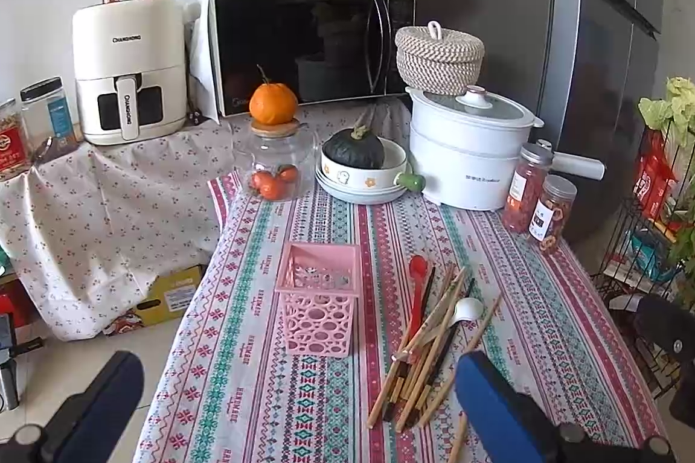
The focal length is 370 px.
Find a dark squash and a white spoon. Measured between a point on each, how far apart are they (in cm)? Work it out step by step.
Dark squash: pixel (359, 160), depth ≈ 58.2 cm
White spoon: pixel (465, 310), depth ≈ 41.1 cm
Offset across the image ≈ 24.0 cm
Depth offset = 58.2 − 41.1 = 17.1 cm
Straight-line distance = √(offset across the image² + depth offset²) = √(24.0² + 17.1²) = 29.5 cm
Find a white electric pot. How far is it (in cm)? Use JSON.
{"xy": [465, 153], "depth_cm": 52.8}
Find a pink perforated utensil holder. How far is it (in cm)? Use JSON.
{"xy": [319, 300], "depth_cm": 33.8}
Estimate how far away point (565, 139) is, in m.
0.63
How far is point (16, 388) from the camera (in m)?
0.61
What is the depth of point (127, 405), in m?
0.09
